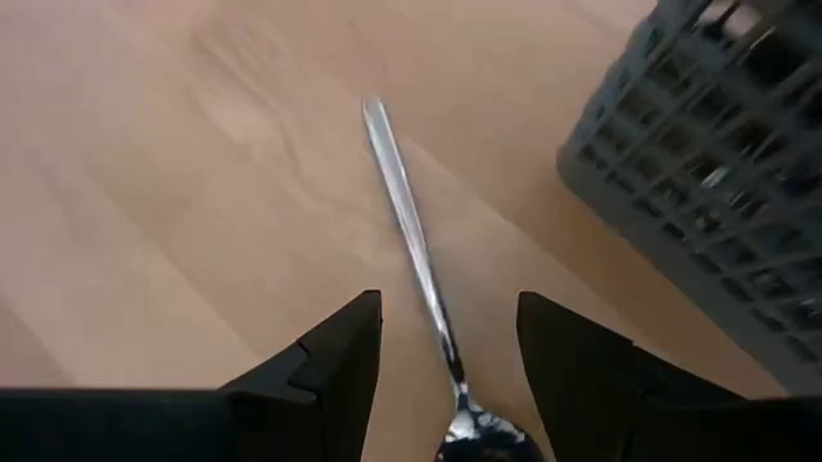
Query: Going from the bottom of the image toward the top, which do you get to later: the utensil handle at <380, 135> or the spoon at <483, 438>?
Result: the utensil handle
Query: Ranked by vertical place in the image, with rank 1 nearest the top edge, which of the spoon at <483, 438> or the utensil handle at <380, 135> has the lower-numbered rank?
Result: the utensil handle
